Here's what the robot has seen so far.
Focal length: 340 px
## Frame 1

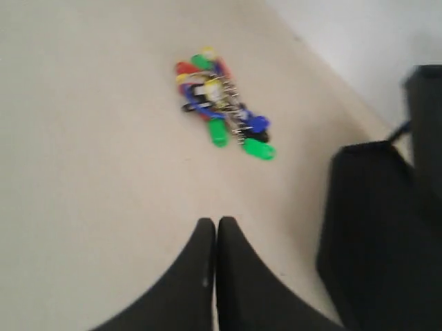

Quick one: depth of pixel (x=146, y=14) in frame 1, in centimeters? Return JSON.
{"value_cm": 60}
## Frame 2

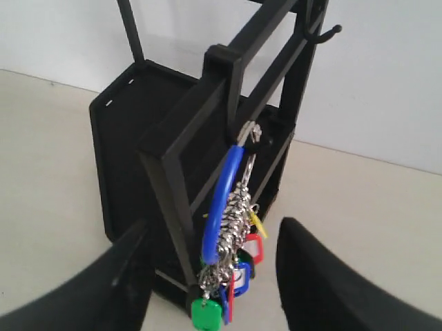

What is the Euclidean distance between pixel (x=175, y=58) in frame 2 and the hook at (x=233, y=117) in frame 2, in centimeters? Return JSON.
{"value_cm": 39}
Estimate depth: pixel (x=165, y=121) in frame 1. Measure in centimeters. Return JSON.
{"value_cm": 46}
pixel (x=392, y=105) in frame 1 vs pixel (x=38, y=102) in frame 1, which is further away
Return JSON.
{"value": "pixel (x=392, y=105) in frame 1"}
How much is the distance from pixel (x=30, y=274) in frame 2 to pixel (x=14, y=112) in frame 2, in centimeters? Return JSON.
{"value_cm": 34}
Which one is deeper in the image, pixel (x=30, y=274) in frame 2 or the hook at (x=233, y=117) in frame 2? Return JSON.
{"value": "pixel (x=30, y=274) in frame 2"}
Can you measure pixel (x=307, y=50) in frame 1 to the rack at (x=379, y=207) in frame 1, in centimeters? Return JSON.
{"value_cm": 36}
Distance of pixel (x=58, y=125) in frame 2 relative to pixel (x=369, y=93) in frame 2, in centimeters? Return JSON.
{"value_cm": 53}
